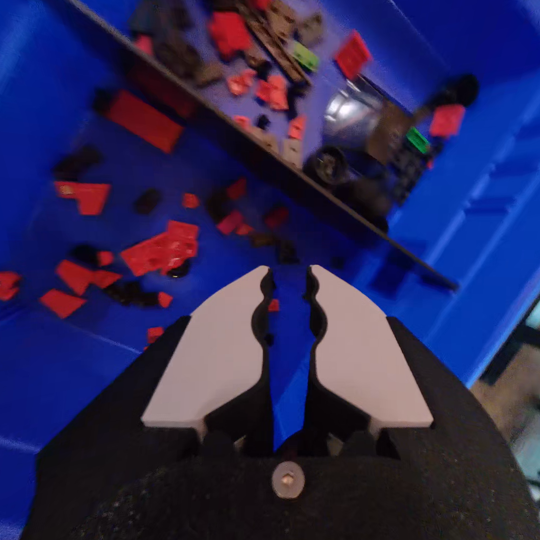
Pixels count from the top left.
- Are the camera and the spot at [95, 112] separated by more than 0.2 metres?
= no
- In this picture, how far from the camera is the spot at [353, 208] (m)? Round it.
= 0.18
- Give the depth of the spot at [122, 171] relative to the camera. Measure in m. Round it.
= 0.16
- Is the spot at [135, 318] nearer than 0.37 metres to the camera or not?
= yes
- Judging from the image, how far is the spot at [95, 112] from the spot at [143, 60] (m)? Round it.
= 0.08
